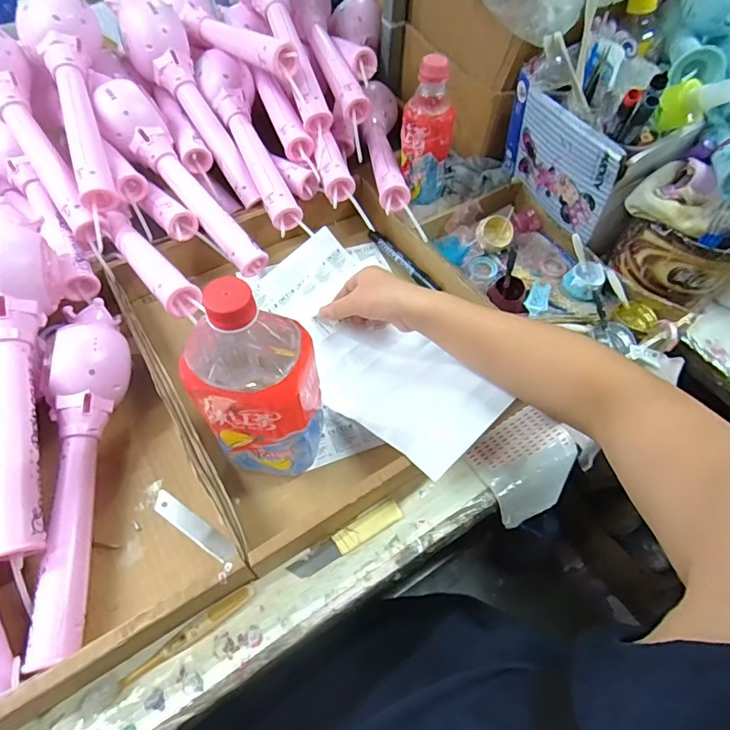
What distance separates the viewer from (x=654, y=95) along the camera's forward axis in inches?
16.71

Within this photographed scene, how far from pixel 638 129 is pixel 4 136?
687 mm

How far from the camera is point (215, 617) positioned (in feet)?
1.230

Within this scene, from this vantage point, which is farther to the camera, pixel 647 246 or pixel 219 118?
pixel 219 118

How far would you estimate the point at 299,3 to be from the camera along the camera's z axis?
62.7 cm

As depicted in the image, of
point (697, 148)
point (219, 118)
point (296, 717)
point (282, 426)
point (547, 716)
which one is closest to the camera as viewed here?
point (547, 716)

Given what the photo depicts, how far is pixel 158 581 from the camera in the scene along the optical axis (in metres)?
0.390

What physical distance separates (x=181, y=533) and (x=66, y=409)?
0.149 m

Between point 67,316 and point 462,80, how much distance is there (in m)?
0.568

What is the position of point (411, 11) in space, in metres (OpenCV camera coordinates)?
(0.067, -0.504, 0.657)

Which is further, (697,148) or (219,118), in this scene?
(219,118)

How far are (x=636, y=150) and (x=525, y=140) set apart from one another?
151mm

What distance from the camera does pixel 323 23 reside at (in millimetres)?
636

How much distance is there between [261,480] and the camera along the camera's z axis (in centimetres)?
44.1

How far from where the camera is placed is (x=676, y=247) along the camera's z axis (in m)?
0.501

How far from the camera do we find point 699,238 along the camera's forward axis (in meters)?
0.483

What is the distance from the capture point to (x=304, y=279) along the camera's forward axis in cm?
56.6

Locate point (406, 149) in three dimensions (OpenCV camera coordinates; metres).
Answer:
(0.050, -0.259, 0.555)

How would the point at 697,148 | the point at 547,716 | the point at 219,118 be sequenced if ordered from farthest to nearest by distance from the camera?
1. the point at 219,118
2. the point at 697,148
3. the point at 547,716

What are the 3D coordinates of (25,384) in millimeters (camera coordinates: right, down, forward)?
(-285, 17, 388)

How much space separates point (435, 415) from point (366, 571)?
0.153 meters

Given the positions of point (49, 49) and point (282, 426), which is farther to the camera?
point (49, 49)

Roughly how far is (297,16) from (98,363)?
1.776ft
